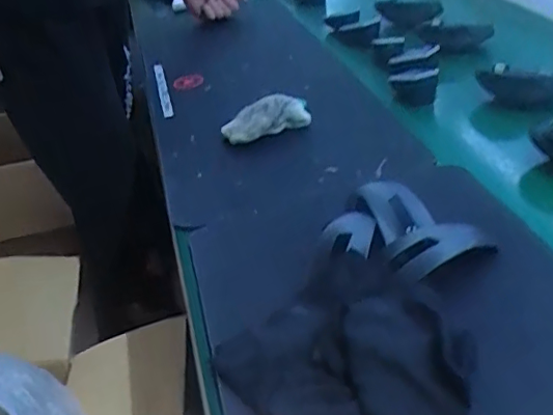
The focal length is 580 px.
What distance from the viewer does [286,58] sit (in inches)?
39.74

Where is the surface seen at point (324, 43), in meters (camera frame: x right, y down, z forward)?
(0.088, -0.303, 1.075)

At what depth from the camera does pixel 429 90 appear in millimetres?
784

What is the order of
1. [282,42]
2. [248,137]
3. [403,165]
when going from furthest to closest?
[282,42] > [248,137] > [403,165]

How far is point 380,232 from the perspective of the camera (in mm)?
509

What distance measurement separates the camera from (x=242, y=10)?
3.964 ft

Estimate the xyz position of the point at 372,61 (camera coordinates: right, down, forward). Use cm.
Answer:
(15.6, -23.5, 94.1)

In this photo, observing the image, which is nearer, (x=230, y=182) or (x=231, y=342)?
(x=231, y=342)

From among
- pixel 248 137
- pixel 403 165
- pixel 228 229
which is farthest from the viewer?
pixel 248 137

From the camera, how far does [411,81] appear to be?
781mm

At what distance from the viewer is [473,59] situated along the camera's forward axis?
2.973ft

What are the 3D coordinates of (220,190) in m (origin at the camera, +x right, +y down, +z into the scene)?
(-0.060, -0.018, 0.626)

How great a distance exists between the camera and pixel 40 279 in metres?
0.90

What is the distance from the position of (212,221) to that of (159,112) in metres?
0.33

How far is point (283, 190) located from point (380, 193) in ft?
0.39

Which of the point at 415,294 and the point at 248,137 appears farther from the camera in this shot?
the point at 248,137

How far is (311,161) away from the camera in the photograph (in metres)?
0.67

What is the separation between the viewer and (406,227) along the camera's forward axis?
0.51m

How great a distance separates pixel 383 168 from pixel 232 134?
194 mm

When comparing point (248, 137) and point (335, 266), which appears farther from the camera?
point (248, 137)

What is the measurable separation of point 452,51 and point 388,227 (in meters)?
0.50

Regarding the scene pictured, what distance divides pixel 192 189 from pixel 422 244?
277 mm

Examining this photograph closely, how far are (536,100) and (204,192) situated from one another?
1.409ft
